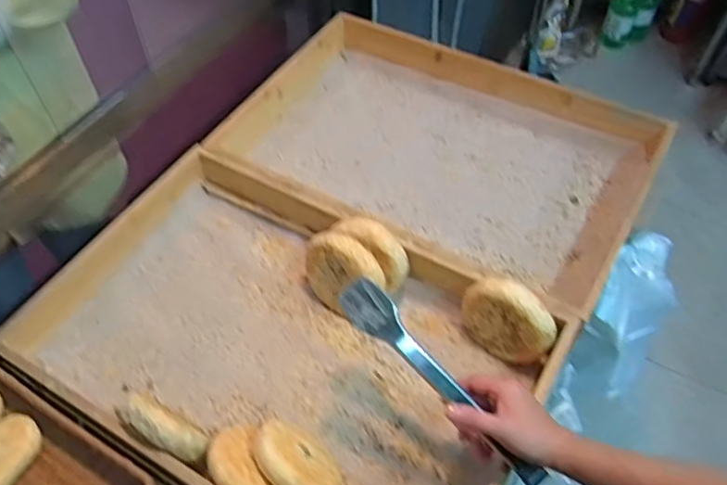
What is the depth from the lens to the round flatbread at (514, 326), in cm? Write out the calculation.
Edge pixels: (461, 320), (555, 321)
Physical size across the view ≈ 11.7 cm
Size in pixels = √((555 - 461)² + (321 - 320)²) = 94 px
Focal length ≈ 600 px
Depth = focal length · physical size / size in pixels = 600 · 11.7 / 94 = 74.7 cm
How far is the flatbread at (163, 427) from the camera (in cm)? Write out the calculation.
Edge pixels: (123, 403), (205, 455)
Physical size across the view ≈ 10.5 cm
Size in pixels = √((205 - 123)² + (455 - 403)²) = 97 px
Depth = focal length · physical size / size in pixels = 600 · 10.5 / 97 = 64.9 cm
